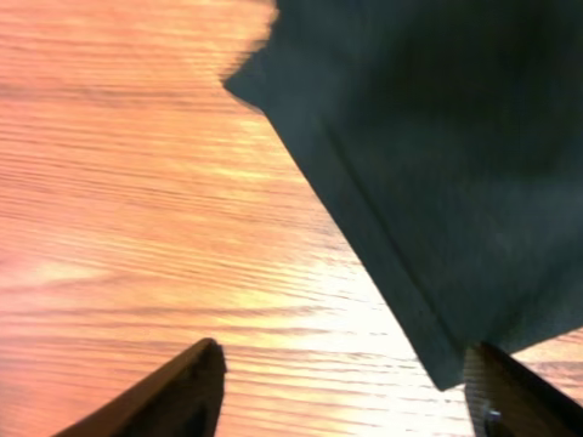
Prompt: How far are you from the dark fabric at column 508, row 128? Measure from the fingertips. (in millimeters) A rough figure will do.
Response: 93

